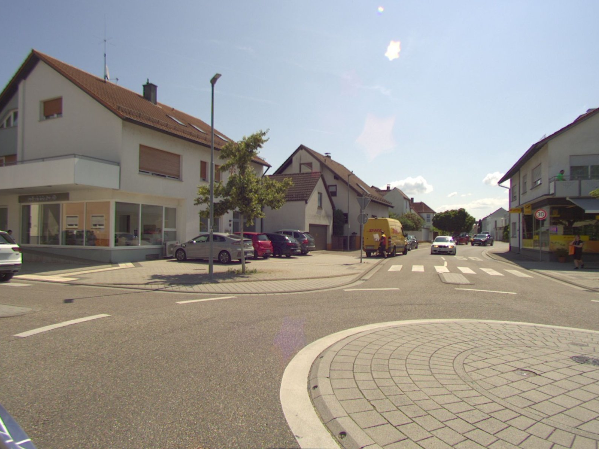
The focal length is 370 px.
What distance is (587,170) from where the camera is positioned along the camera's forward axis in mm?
21623

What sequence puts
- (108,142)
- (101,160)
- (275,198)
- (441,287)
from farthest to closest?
1. (108,142)
2. (101,160)
3. (275,198)
4. (441,287)

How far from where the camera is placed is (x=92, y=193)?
1821 centimetres

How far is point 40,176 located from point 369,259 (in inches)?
717

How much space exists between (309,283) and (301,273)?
7.19 feet

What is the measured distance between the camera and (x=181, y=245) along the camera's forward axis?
18884 millimetres

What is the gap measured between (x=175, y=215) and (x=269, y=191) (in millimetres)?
9843

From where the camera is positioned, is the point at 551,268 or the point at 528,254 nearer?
the point at 551,268

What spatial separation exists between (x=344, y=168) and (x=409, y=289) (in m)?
38.3

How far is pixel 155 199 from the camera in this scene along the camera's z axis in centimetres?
2014

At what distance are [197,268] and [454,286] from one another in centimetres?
1046

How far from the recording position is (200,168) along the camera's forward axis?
22.8m

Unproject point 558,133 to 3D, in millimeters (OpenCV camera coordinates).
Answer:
(14609, -4998, 21539)

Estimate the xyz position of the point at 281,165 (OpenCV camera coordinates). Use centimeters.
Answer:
(-189, -589, 3828)

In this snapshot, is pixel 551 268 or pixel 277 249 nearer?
pixel 551 268

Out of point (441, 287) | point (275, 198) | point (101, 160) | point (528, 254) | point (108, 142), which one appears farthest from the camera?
point (528, 254)

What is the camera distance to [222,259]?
58.8 feet

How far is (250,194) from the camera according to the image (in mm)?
13289

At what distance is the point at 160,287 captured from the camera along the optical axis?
10690mm

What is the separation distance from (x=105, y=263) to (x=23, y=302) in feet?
34.0

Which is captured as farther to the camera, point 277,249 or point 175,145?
point 277,249

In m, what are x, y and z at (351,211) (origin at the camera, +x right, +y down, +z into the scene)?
(4.97, -1.25, 35.88)

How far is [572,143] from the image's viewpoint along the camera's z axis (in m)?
21.6
